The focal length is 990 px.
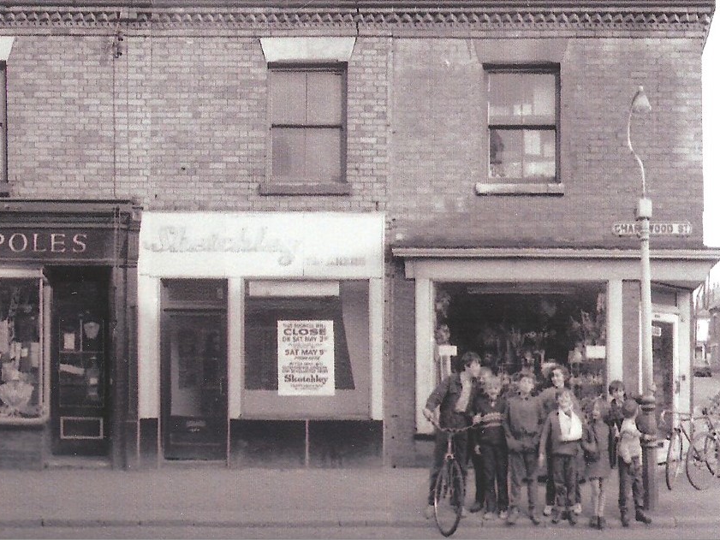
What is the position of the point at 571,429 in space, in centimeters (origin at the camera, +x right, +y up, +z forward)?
(224, -169, 1055)

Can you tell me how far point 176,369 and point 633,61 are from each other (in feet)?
25.9

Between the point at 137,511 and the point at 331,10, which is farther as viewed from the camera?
the point at 331,10

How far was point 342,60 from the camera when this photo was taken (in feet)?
46.4

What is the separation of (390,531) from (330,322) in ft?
14.4

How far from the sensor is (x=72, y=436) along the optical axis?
14.3m

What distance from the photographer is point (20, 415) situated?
46.4 ft

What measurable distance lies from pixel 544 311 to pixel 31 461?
7.55 meters

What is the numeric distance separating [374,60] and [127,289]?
4790 mm

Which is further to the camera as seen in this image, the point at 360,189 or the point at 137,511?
the point at 360,189

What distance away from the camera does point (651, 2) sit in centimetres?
1405

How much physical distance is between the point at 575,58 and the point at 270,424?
6.77 metres

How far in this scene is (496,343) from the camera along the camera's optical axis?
14032 millimetres

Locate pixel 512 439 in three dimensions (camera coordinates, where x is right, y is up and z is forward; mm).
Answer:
(1652, -1839, 10792)

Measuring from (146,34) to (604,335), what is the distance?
7.80 meters

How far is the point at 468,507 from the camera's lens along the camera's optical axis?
36.7 feet

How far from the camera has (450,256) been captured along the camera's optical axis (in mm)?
13840

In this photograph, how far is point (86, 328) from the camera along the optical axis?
14409mm

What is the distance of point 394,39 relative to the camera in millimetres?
14208

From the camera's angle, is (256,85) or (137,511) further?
(256,85)

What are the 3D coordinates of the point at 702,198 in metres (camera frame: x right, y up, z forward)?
(4.83, 1.01, 14.08)
